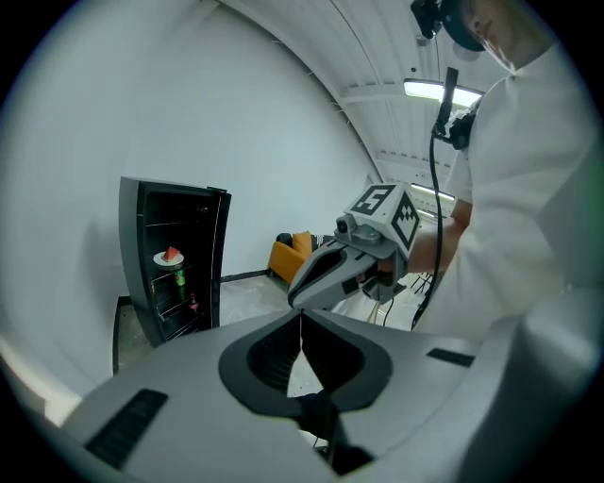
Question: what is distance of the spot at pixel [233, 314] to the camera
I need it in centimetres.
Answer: 114.9 centimetres

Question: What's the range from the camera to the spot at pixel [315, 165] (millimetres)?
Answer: 1804 millimetres

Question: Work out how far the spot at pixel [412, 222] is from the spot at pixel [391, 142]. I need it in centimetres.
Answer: 305.9 centimetres

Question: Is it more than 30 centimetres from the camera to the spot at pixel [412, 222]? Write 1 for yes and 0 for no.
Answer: 0

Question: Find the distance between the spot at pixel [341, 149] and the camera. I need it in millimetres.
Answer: 2030 millimetres

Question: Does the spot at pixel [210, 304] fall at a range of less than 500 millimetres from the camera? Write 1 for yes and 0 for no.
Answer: 0

